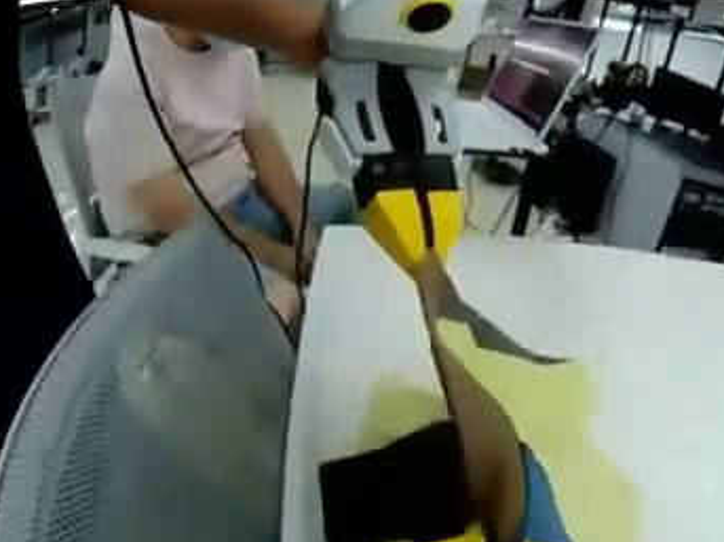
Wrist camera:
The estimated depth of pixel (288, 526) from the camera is 285mm.
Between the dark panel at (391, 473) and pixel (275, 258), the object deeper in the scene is pixel (275, 258).
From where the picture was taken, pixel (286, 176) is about 1102mm away.
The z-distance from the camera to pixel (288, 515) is 292mm.
